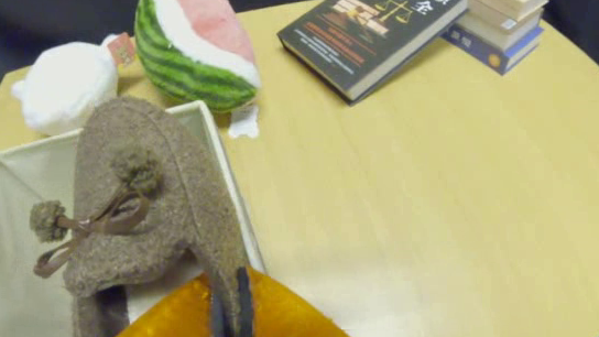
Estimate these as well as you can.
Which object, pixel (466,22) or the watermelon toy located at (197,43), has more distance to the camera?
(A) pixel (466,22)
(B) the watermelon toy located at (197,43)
(A) pixel (466,22)
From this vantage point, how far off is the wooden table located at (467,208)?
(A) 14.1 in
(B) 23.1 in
(A) 14.1 in
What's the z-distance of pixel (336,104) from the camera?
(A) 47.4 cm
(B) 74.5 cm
(A) 47.4 cm
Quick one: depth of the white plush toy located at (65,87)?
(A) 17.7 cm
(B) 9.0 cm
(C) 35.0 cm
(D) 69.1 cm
(C) 35.0 cm
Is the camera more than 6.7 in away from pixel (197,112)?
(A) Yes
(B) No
(A) Yes
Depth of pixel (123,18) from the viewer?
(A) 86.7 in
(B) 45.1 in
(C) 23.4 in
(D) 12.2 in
(C) 23.4 in
